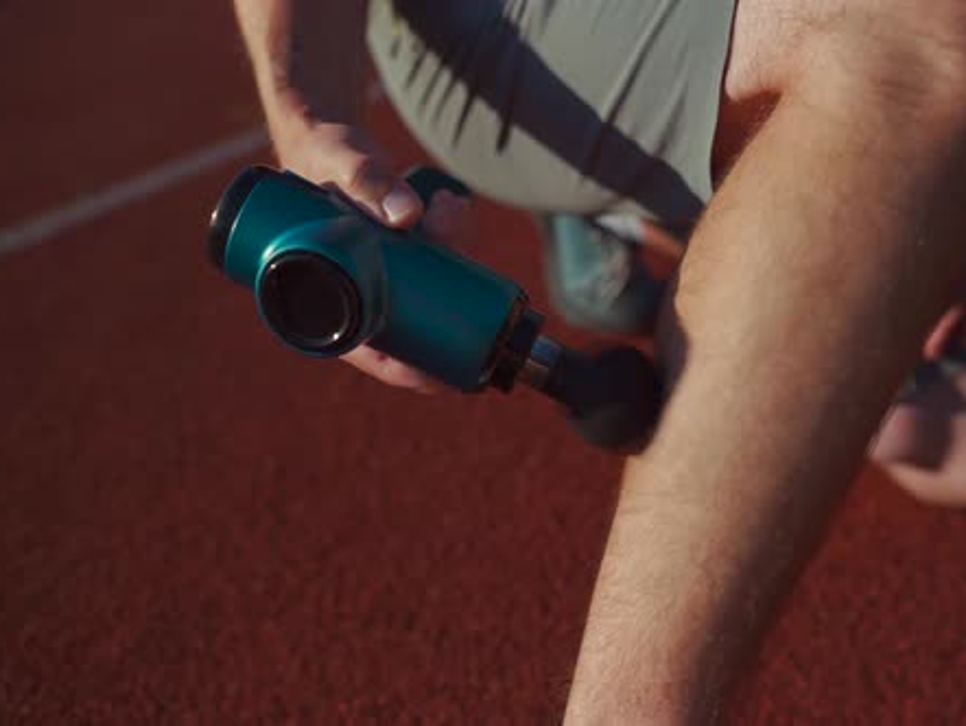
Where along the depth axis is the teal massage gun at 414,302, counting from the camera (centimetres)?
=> 73.1
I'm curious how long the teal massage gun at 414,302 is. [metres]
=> 0.210
